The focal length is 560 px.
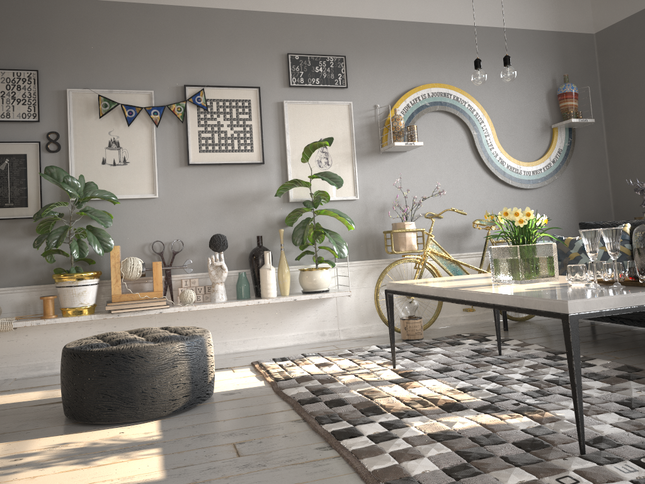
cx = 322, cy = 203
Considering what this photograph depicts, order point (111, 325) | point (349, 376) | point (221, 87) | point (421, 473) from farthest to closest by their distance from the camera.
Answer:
point (221, 87) > point (111, 325) > point (349, 376) > point (421, 473)

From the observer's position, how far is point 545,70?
205 inches

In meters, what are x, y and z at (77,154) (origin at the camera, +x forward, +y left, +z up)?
(3.90, 1.72, 0.34)

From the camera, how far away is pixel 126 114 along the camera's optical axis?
13.1 feet

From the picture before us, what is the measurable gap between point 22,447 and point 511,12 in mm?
4988

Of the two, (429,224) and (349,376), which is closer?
(349,376)

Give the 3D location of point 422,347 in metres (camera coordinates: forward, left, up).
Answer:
(3.71, -0.67, -0.96)

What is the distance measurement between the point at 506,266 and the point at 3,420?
2502mm

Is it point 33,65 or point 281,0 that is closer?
point 33,65

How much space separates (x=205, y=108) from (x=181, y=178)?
56 centimetres

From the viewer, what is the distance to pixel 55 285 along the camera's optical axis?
3.60 meters

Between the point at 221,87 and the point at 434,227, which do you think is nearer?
the point at 221,87

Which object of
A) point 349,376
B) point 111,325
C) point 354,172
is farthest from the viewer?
point 354,172

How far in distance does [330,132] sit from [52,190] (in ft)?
6.85

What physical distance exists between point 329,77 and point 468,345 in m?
2.32

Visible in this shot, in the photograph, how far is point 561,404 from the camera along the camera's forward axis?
7.59ft

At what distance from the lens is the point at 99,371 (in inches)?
97.3

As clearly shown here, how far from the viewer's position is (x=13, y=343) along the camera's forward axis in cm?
369

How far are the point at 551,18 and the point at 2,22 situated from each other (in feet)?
15.2

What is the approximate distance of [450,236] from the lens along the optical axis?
15.6ft

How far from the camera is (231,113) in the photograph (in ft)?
14.0

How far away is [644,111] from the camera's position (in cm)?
493

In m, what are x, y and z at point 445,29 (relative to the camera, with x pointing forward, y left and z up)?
(4.93, -1.08, 1.54)
